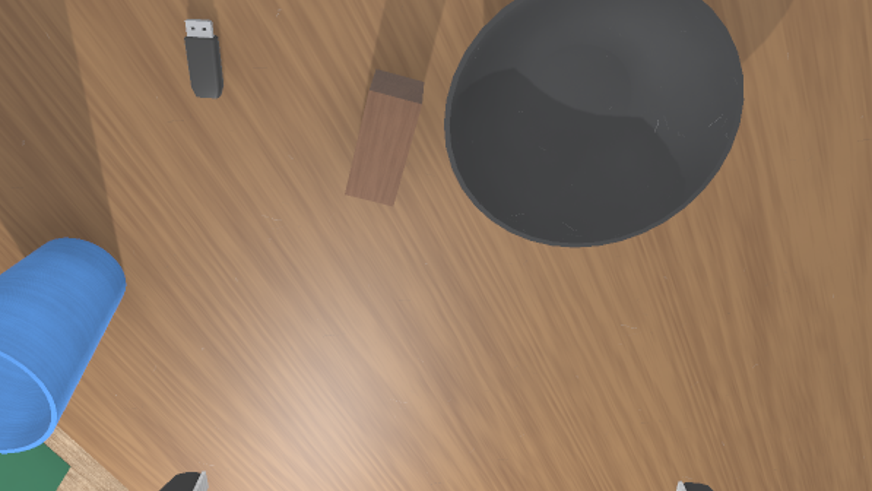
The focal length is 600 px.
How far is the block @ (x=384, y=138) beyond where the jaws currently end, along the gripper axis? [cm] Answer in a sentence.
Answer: The forward distance from the fingertips along the gripper's pointing direction to the block @ (x=384, y=138) is 21.9 cm.
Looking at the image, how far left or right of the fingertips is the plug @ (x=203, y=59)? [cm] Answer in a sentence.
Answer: Measured sideways from the fingers, the position of the plug @ (x=203, y=59) is 13.6 cm left.
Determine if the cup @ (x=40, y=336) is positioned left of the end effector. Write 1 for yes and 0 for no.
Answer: 1
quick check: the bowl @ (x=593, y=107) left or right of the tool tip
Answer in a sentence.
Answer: To center on the bowl @ (x=593, y=107), the arm must translate right.
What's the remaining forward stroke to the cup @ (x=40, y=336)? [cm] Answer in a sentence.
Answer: The approach depth from the fingertips to the cup @ (x=40, y=336) is about 17.5 cm.
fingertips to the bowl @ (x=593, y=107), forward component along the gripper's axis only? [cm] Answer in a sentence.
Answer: The approach depth from the fingertips to the bowl @ (x=593, y=107) is about 25.2 cm.
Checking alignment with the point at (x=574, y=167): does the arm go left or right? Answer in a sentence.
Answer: With respect to the fingers, the point at (x=574, y=167) is located on the right.
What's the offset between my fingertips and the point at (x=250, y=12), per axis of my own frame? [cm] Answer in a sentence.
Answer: In the tool frame, the point at (x=250, y=12) is offset from the fingertips by 10.9 cm left, 7.7 cm up and 24.9 cm forward.
